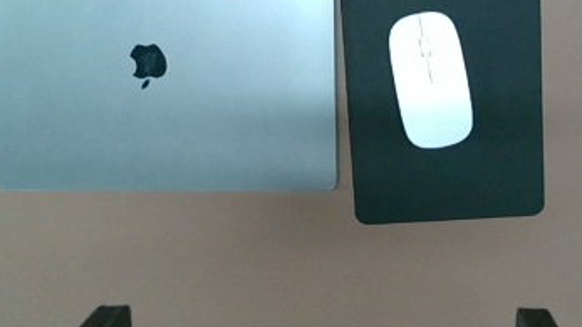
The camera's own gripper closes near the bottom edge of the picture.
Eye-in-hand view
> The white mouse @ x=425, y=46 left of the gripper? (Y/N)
N.
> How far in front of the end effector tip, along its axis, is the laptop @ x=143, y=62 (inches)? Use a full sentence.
Looking down the gripper's axis, the fingertips are behind the laptop @ x=143, y=62 by 14.6 in.
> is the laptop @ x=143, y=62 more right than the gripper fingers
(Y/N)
N.
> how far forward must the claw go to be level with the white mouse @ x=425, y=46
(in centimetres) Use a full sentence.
Counting only the direction the gripper points, the white mouse @ x=425, y=46 is ahead of the jaw tips by 37.4 cm.
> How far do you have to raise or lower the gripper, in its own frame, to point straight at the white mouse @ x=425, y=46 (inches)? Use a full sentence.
In gripper coordinates, the vertical correction needed to align with the white mouse @ x=425, y=46 is 2.2 in up.
